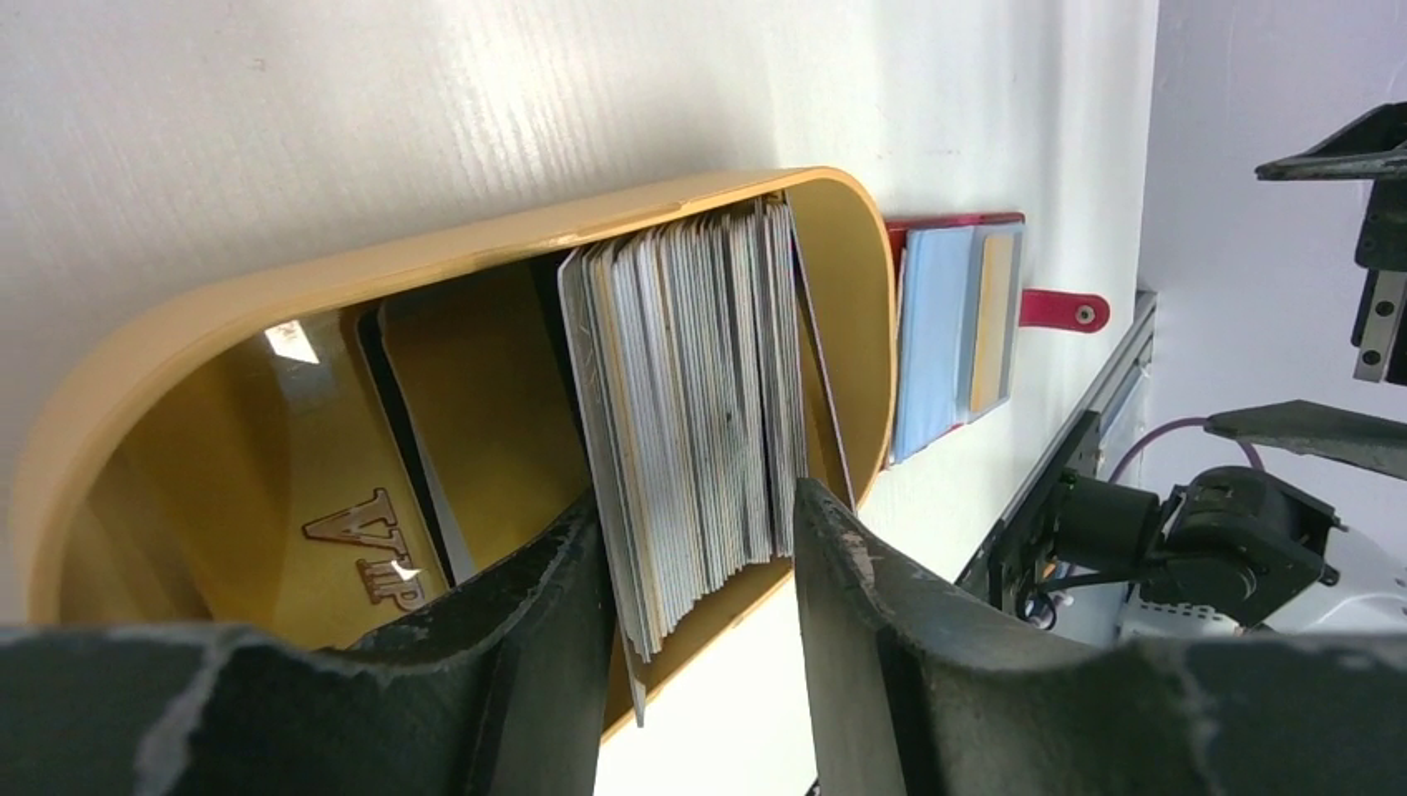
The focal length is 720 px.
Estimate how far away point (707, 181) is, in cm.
17.0
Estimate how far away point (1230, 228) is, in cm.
61.9
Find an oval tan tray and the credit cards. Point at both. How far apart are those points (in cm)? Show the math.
Oval tan tray: pixel (216, 332), depth: about 8.4 cm
Credit cards: pixel (697, 400), depth: about 14.6 cm
Offset in the image plane: about 5.6 cm
Depth offset = 14.6 - 8.4 = 6.2 cm
Total distance = sqrt(offset in the image plane^2 + depth offset^2) = sqrt(5.6^2 + 6.2^2) = 8.4 cm
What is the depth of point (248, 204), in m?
0.120
